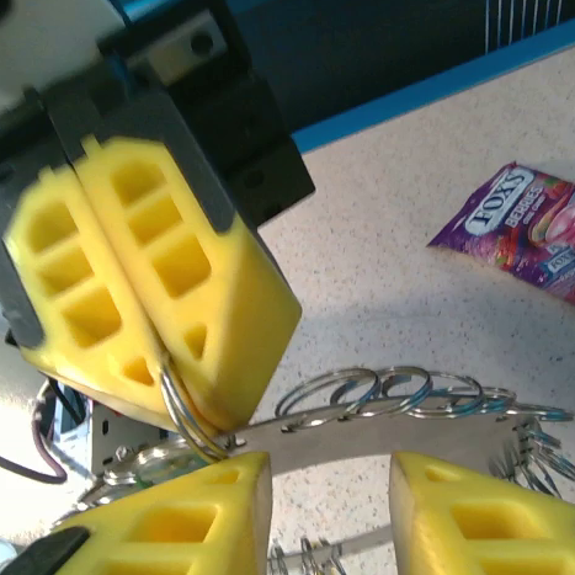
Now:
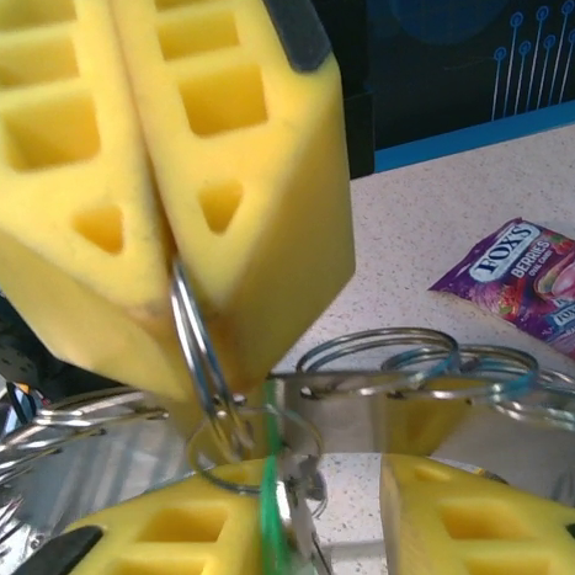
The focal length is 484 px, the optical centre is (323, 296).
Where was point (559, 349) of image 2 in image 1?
[555, 294]
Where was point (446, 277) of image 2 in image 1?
[443, 232]
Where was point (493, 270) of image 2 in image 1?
[487, 221]
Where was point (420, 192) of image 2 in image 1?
[415, 144]
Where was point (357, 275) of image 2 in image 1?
[358, 237]
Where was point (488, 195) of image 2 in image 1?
[483, 139]
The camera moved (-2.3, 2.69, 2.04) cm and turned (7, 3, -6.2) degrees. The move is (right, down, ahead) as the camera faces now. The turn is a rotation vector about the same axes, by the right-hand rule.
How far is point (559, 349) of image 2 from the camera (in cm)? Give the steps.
Match in image 1: (555, 294)
Lens distortion: small
Corrected for the turn = (555, 294) rotated by (-7, -3, 6.2) degrees = (522, 376)
Disparity in x = 522 - 559 = -37 px
Pixels from centre = 522 - 323 = 199 px
Depth = (focal length * move right - pixels from centre * move ahead) / disparity = (484 * (-2.3) - 199 * 2.04) / (-37) = (-1113.2 - 405.96) / (-37) = -1519.16 / (-37) = 41.1 cm
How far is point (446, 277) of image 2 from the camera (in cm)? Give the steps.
Match in image 1: (443, 232)
Lens distortion: small
Corrected for the turn = (443, 232) rotated by (-7, -3, 6.2) degrees = (419, 303)
Disparity in x = 419 - 446 = -27 px
Pixels from centre = 419 - 323 = 96 px
Depth = (focal length * move right - pixels from centre * move ahead) / disparity = (484 * (-2.3) - 96 * 2.04) / (-27) = (-1113.2 - 195.84) / (-27) = -1309.04 / (-27) = 48.5 cm
